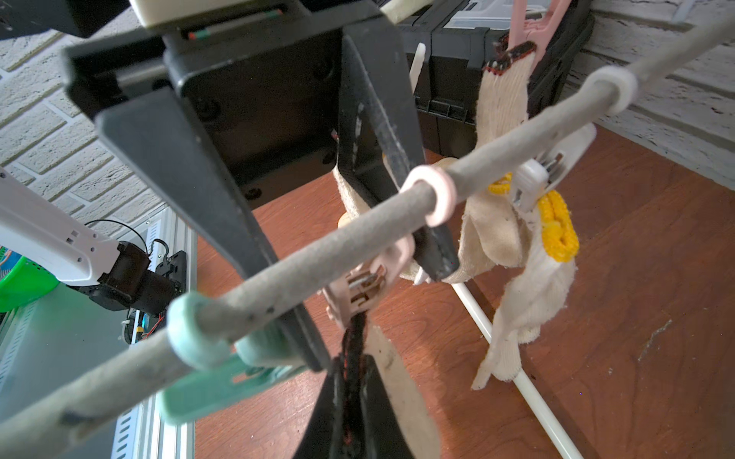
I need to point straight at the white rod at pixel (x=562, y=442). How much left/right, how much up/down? 17.6 cm right, 16.3 cm down
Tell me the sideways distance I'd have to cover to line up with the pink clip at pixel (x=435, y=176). 2.1 cm right
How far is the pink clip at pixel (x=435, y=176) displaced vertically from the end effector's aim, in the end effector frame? 6.8 cm up
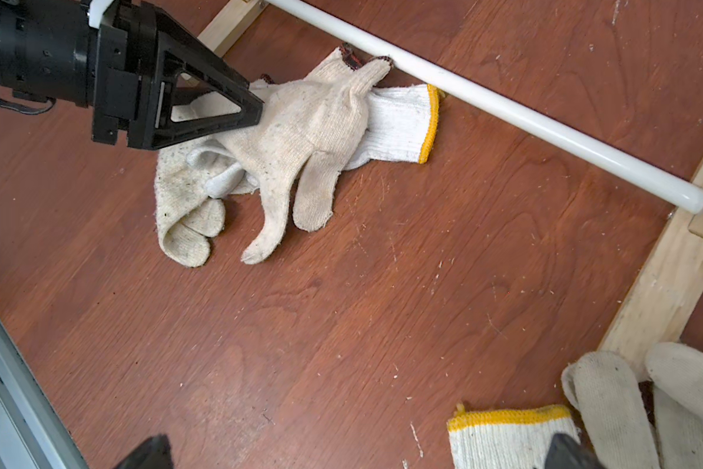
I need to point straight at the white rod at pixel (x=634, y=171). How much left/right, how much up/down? 17.0 cm right, 1.1 cm up
